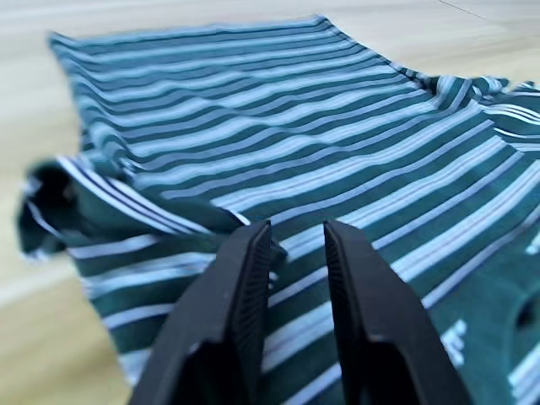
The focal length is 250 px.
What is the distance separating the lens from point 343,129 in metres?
0.201

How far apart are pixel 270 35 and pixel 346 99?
0.130m

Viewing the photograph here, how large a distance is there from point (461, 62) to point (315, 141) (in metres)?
0.248

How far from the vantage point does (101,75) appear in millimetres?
205

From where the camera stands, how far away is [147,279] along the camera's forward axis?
0.102 metres

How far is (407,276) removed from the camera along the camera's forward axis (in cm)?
13.0

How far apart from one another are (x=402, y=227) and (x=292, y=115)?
0.392 feet

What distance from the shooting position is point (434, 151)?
194 millimetres

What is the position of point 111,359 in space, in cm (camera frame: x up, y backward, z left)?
(-5.7, -10.1, 6.5)

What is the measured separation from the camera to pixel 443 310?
0.122 meters

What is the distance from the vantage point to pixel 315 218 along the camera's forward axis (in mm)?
145

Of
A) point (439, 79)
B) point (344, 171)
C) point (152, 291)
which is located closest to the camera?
point (152, 291)

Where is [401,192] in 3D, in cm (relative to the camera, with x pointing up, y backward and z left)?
(1.5, -16.7, -8.1)

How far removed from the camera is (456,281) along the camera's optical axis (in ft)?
0.440

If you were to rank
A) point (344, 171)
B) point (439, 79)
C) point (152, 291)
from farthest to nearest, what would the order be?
point (439, 79) > point (344, 171) > point (152, 291)

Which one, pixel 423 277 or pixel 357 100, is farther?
pixel 357 100

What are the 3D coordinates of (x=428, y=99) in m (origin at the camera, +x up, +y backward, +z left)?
(0.111, -0.242, -0.144)

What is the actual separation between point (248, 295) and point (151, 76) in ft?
0.730

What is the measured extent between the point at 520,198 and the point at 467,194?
0.038 metres

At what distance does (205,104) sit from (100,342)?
0.551ft

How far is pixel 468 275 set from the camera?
0.137 m

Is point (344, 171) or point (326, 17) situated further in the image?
point (326, 17)

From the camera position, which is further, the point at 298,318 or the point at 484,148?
the point at 484,148
